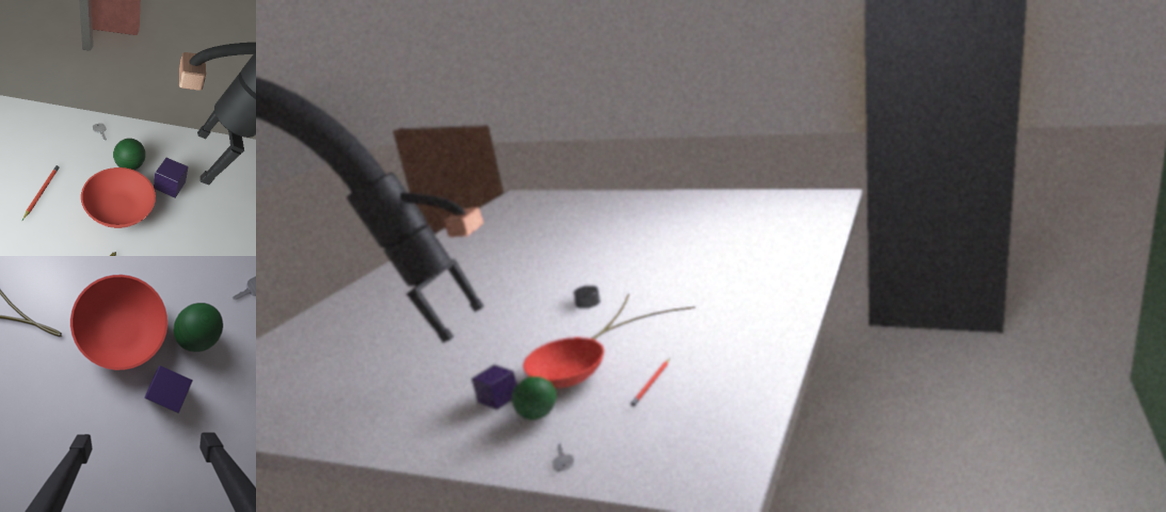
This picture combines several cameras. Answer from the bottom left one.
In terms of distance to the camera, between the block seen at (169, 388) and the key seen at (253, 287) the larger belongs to the key.
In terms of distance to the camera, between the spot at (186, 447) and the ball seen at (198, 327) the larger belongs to the spot at (186, 447).
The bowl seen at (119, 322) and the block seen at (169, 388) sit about 11.6 cm from each other.
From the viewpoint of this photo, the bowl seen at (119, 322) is 23.9 cm away.
